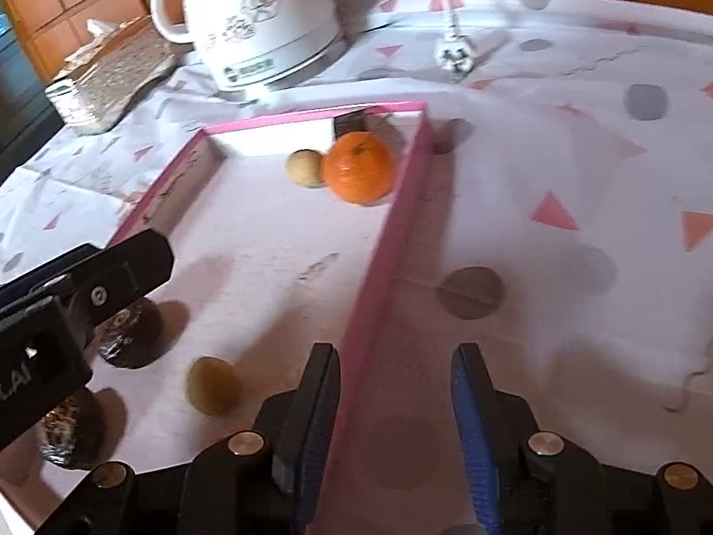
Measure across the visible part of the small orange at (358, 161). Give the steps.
Actual span ≈ 3.9 cm
Edge pixels: (358, 132), (358, 203)
Span in pixels = 203 − 132 = 71 px
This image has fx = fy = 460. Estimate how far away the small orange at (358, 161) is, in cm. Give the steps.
Depth = focal length × actual span / span in pixels = 460 × 3.9 / 71 = 25.3 cm
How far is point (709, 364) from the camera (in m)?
0.154
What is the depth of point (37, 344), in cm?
6.5
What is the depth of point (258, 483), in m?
0.070
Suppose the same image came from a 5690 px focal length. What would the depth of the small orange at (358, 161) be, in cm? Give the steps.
Depth = focal length × actual span / span in pixels = 5690 × 3.9 / 71 = 312.5 cm
